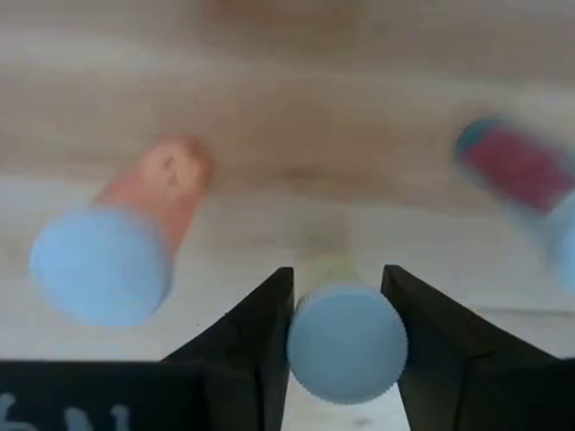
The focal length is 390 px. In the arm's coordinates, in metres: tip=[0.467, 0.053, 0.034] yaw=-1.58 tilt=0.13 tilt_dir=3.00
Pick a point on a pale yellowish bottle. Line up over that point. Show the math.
Pale yellowish bottle: at (347, 341)
Spot straight below the gripper: (333, 284)
Offset right in the image ≈ 0.001 m
Offset up in the image ≈ 0.008 m (as if seen from straight overhead; perspective puts the point's pixel below the landing spot)
Image right, in the arm's axes = (cos(yaw), sin(yaw)) = (cos(-1.58), sin(-1.58)) = (-0.009, -1.000)
Image up, in the arm's axes = (-sin(yaw), cos(yaw)) = (1.000, -0.009)
Move = offset right * image right + offset up * image up = 0.001 * (-0.009, -1.000) + 0.008 * (1.000, -0.009) = (0.008, -0.001) m
Target = tip + move = (0.467, 0.053) + (0.008, -0.001) = (0.475, 0.052) m
Length of the move = sqrt(0.008^2 + (-0.001)^2) = 0.008 m
Lined up to begin with (within 0.02 m)? 0.008 < 0.02, so yes
